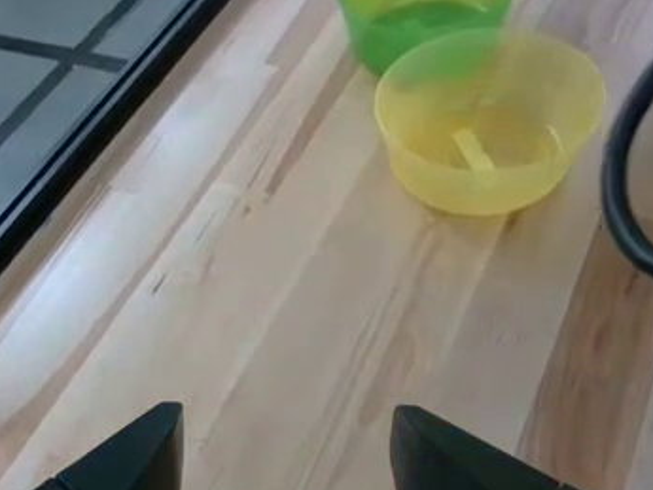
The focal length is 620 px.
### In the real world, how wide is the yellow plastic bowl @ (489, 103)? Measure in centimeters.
My estimate is 11.3 centimeters.

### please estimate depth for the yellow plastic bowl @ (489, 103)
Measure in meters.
Close to 0.376 meters.

